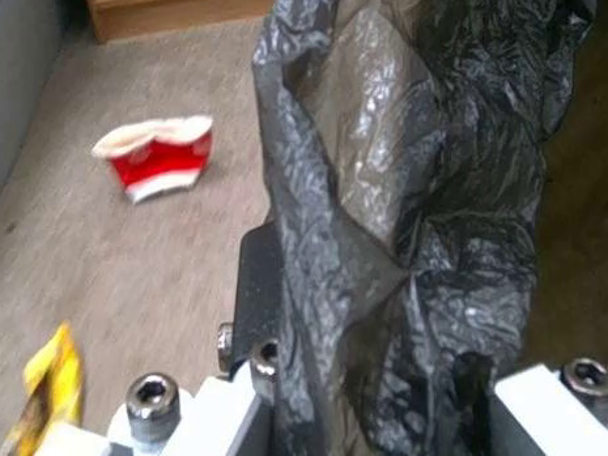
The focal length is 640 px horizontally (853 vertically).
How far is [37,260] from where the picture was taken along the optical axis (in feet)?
2.63

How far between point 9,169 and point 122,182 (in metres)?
0.18

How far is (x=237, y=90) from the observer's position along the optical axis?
1005 mm

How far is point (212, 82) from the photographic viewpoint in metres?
1.03

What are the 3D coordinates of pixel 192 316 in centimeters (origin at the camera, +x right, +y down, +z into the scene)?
(-12.4, 7.3, 71.2)

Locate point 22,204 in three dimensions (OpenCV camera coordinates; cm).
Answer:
(-39.3, -2.5, 87.4)

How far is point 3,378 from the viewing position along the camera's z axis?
689 mm

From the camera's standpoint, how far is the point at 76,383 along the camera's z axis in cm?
66.8

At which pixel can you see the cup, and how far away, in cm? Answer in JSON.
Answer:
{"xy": [157, 154], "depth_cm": 87.3}

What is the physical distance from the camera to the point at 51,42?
1055 millimetres

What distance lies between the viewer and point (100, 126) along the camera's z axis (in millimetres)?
976

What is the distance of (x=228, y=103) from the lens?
0.98 metres

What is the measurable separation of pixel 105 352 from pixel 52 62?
550 mm

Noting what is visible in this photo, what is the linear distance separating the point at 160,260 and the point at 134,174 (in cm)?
13.7
